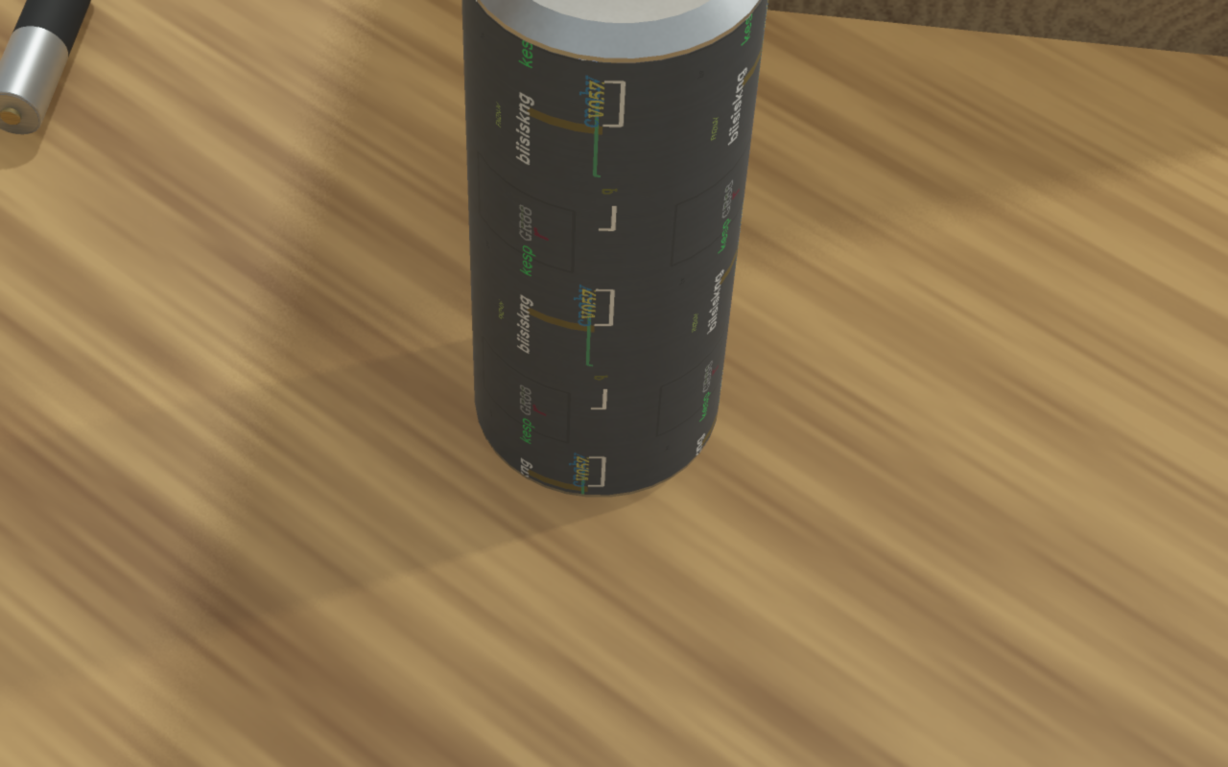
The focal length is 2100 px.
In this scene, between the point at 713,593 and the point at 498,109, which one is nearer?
the point at 498,109

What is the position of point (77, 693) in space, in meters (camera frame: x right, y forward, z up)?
(-0.106, 0.413, -0.061)

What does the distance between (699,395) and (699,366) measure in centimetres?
1.1

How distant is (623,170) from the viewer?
1.186ft

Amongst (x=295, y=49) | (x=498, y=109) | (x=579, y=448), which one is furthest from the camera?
(x=295, y=49)

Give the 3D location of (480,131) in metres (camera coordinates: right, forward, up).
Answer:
(-0.024, 0.374, 0.045)

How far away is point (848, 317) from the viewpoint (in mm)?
478

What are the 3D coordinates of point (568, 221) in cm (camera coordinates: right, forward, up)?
(-0.8, 37.4, 2.9)

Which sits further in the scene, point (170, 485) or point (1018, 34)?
point (1018, 34)

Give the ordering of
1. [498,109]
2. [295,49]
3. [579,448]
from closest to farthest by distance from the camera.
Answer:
[498,109] < [579,448] < [295,49]

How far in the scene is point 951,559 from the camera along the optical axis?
1.440ft

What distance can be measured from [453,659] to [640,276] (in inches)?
3.57

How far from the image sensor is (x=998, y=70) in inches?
20.83

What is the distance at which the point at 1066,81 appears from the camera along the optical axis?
0.527 meters

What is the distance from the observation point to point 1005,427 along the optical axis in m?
0.461

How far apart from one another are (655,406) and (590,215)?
0.061 meters

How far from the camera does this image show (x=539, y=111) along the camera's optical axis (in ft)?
1.164

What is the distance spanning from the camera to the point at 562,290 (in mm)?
389

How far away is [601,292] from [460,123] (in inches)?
5.39

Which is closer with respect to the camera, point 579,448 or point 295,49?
point 579,448

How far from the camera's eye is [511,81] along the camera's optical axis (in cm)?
35.4

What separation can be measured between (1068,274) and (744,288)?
7.6 cm

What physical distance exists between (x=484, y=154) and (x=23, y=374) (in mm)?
141
